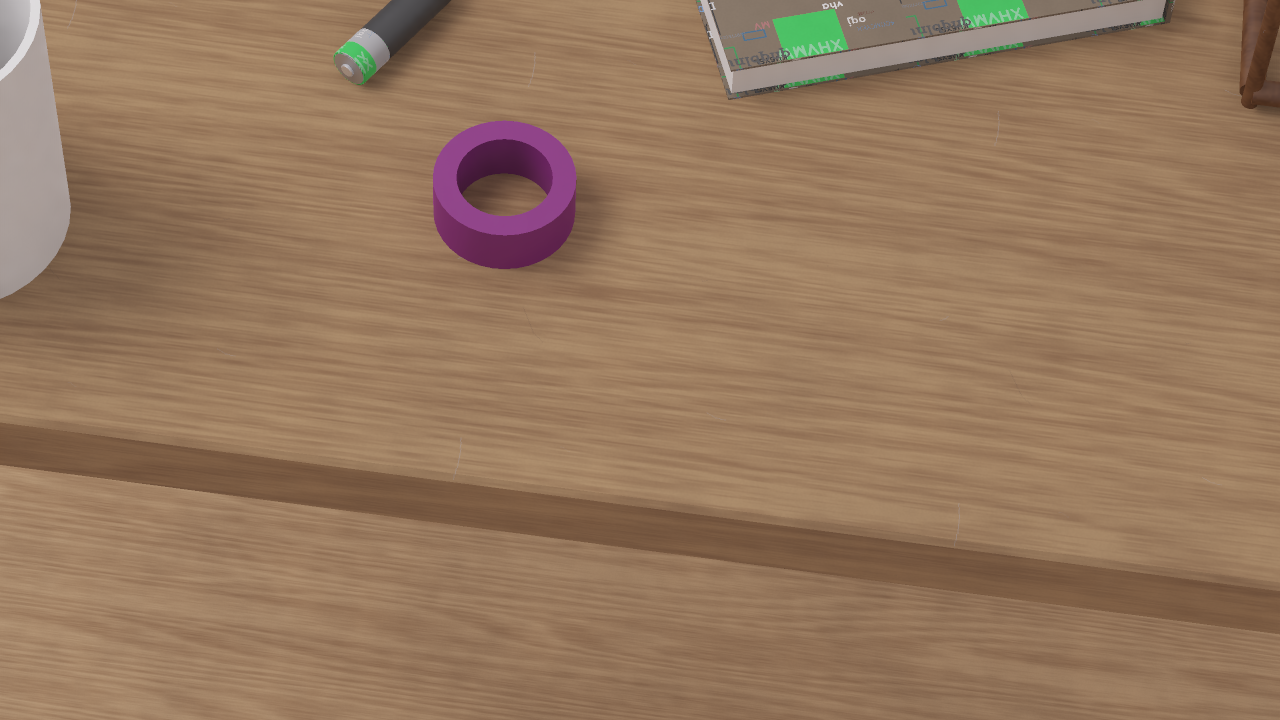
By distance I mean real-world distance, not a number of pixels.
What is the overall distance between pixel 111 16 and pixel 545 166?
168mm

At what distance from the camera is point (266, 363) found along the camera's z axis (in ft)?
4.006

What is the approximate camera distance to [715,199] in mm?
1265

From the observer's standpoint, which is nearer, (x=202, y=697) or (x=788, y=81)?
(x=788, y=81)

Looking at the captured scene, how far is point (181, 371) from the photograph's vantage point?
3.996ft

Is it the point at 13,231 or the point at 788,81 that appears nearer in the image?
the point at 13,231

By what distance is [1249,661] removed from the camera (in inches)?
82.10

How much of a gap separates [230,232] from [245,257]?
12 mm

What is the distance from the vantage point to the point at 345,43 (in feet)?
4.209

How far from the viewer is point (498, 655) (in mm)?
2071

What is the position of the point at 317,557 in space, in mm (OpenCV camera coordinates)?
(-181, 111, 2102)

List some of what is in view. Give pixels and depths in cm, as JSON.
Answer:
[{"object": "battery", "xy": [384, 37], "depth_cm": 128.2}]

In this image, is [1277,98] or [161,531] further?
[161,531]

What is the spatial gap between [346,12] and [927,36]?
0.202m

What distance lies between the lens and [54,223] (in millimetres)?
1231

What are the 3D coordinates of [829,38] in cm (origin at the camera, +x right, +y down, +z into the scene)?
(6.5, -11.0, 128.5)

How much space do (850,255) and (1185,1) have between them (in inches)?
6.56

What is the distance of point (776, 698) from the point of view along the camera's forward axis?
81.16 inches
